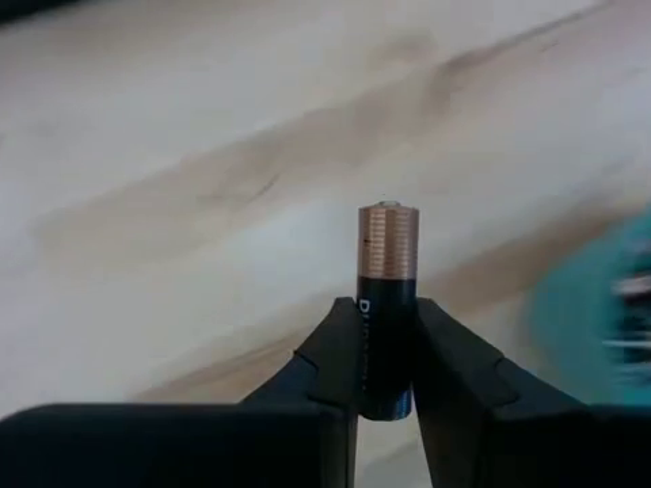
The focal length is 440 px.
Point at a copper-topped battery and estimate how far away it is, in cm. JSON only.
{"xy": [388, 218], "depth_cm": 9.7}
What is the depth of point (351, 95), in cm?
23.0
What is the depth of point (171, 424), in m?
0.04
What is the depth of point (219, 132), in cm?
22.0
